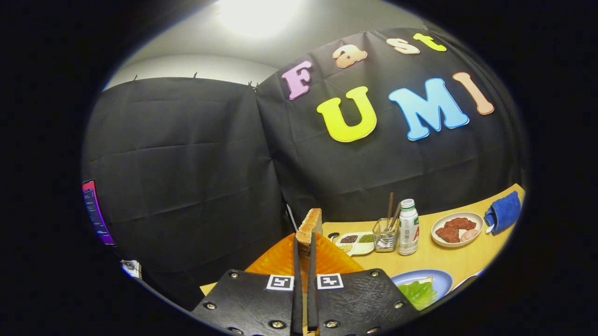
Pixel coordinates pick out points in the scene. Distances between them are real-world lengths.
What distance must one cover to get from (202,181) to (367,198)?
893 mm

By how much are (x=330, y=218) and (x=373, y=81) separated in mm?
957

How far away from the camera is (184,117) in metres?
0.667

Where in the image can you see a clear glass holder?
(386, 234)

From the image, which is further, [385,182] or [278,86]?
[278,86]

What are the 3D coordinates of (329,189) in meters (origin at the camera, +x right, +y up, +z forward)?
(0.149, -0.104, 0.871)

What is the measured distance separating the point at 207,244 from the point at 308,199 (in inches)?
27.70

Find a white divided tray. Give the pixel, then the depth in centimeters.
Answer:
[356, 243], 47.5 centimeters

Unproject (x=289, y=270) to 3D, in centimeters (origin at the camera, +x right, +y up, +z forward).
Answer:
(-0.9, -7.0, 7.8)

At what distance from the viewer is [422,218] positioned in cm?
48.7

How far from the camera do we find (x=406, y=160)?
59.9 cm

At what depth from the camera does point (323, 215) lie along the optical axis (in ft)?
3.026

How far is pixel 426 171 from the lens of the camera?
1.768ft

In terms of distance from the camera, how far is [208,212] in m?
0.691

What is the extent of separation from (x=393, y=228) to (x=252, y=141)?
3.351 ft

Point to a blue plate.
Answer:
[442, 279]

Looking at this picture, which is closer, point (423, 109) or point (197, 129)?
point (423, 109)

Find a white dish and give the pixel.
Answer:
[457,229]

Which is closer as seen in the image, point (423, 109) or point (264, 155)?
point (423, 109)

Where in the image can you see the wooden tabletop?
(439, 259)

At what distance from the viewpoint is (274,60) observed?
1.727 metres

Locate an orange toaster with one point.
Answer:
(280, 261)

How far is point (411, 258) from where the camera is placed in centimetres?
29.5
